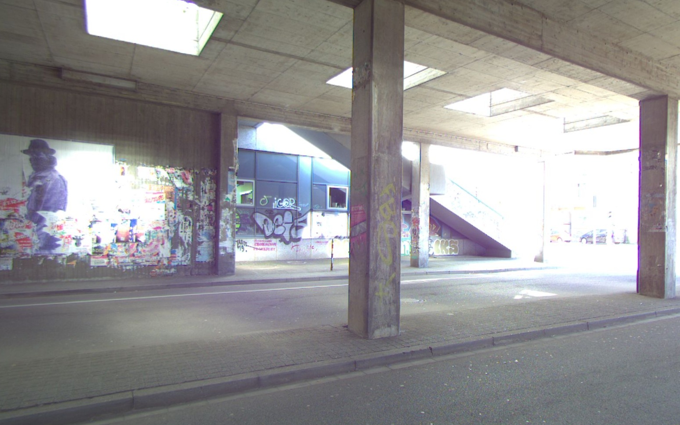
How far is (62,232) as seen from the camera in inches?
432

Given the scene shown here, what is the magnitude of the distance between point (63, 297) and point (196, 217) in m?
4.04

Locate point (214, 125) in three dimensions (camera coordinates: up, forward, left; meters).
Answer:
(2.37, 12.63, 3.53)

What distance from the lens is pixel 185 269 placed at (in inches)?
483

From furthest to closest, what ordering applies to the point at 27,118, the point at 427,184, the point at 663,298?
the point at 427,184 > the point at 27,118 > the point at 663,298

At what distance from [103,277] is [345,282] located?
822 cm

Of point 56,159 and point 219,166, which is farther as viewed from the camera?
point 219,166

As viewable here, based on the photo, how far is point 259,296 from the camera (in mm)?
8843

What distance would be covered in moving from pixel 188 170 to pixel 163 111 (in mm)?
1601

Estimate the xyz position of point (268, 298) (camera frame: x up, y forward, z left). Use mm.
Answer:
(-1641, 8719, 1416)

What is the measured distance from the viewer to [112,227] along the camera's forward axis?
37.5 feet

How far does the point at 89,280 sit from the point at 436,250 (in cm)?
1473

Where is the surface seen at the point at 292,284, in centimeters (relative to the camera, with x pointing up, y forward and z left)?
(-173, 1081, 116)

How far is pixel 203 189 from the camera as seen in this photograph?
40.9 ft

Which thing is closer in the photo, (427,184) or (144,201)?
(144,201)

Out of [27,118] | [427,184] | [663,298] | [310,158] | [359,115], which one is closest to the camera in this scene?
[359,115]

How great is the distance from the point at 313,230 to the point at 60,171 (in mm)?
9043

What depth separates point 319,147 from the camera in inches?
640

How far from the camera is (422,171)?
15894mm

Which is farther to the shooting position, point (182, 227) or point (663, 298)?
point (182, 227)

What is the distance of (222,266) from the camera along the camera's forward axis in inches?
492

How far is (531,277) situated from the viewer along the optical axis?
12.3 m

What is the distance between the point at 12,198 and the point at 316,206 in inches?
388
